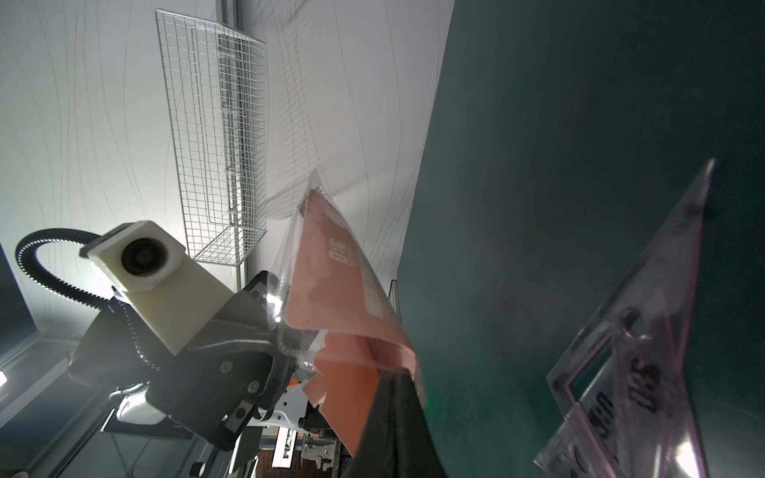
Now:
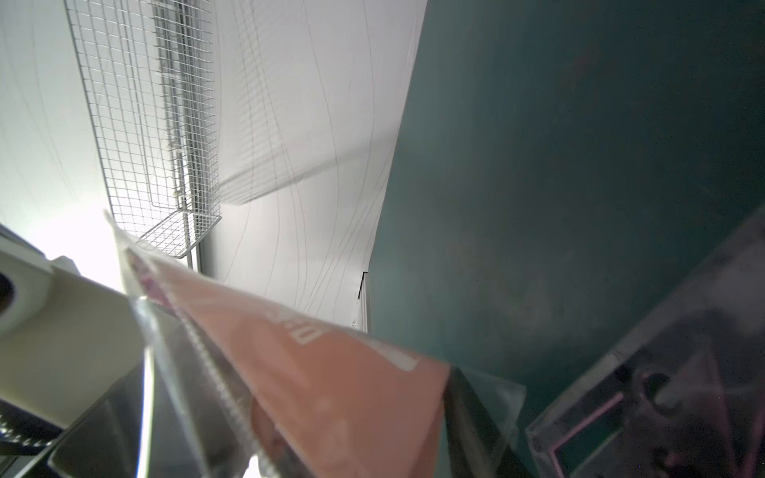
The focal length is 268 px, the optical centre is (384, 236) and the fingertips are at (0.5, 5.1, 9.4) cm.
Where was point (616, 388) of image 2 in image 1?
[607, 329]
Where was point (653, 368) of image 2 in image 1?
[629, 309]
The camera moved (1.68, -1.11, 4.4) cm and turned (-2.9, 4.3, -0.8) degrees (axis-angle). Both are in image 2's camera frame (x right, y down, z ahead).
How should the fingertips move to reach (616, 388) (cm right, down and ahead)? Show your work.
Same point in image 1: (607, 329)
Lens distortion: small
Without the rotation = (607, 329) rotated by (2.9, -4.3, 0.8) degrees = (571, 312)
Shift in y = 312 - 388 = -76 px
Pixels from centre = 312 - 236 = 76 px
Depth = (focal length * move down - pixels from centre * move ahead) / shift = (268 * (-1.11) - 76 * 4.4) / (-76) = (-297.48 - 334.4) / (-76) = -631.88 / (-76) = 8.3 cm
Right of the camera ≈ 7.2 cm
Down from the camera ≈ 4.4 cm
From the fingertips = (right, down, depth) - fingertips = (7.2, 4.4, 8.3) - (0.5, 5.1, 9.4) = (6.7, -0.7, -1.1) cm
If I closed now, would that point be between the fingertips? no
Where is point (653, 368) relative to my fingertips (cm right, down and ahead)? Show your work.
Same point in image 1: (629, 309)
Lens distortion: small
Without the rotation = (629, 309) rotated by (2.9, -4.3, 0.8) degrees = (591, 294)
Shift in y = 294 - 368 = -74 px
Pixels from centre = 294 - 236 = 58 px
Depth = (focal length * move down - pixels from centre * move ahead) / shift = (268 * (-1.11) - 58 * 4.4) / (-74) = (-297.48 - 255.2) / (-74) = -552.68 / (-74) = 7.5 cm
Right of the camera ≈ 7.5 cm
Down from the camera ≈ 3.4 cm
From the fingertips = (right, down, depth) - fingertips = (7.5, 3.4, 7.5) - (0.5, 5.1, 9.4) = (7.0, -1.7, -1.9) cm
If I closed now, would that point be between the fingertips? no
